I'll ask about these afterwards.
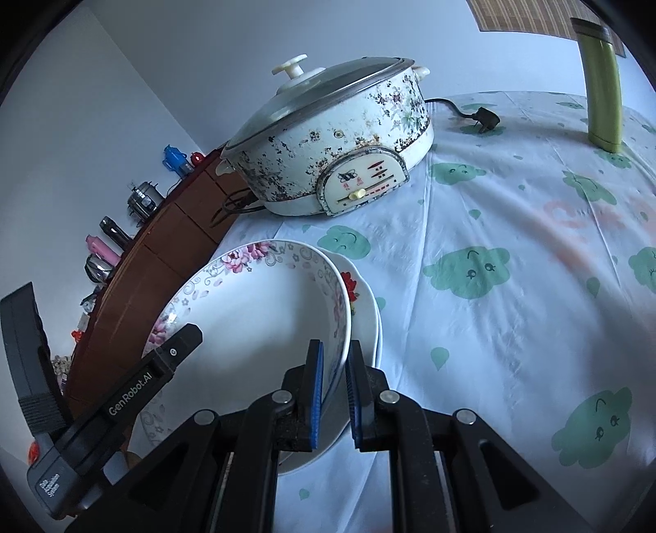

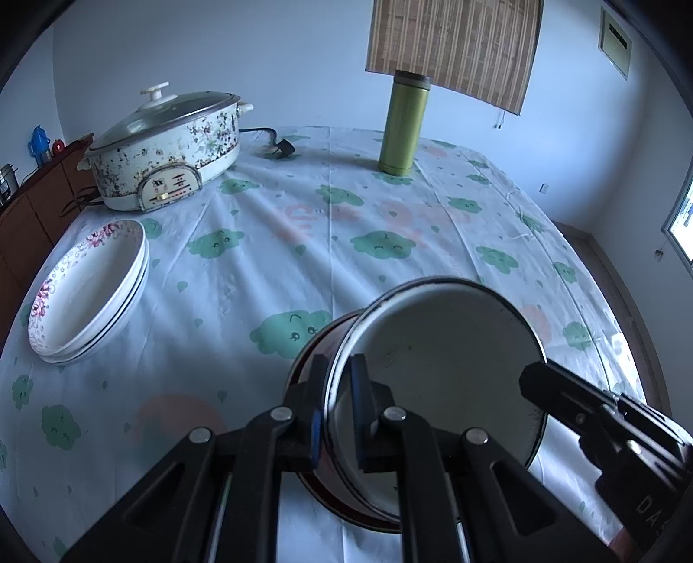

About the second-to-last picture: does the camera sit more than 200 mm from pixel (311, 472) no
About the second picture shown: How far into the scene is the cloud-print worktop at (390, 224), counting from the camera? 313 mm.
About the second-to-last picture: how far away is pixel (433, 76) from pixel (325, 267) It's about 1562 mm.
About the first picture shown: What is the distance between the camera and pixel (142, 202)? Close to 1393 mm.
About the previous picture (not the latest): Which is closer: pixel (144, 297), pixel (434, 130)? It's pixel (434, 130).
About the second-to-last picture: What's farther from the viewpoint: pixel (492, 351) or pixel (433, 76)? The farther one is pixel (433, 76).
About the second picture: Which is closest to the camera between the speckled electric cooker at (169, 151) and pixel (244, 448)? It looks like pixel (244, 448) is nearer.
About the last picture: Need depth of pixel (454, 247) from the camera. Roughly 302 mm.
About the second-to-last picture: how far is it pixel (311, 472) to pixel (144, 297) It's about 1787 mm.
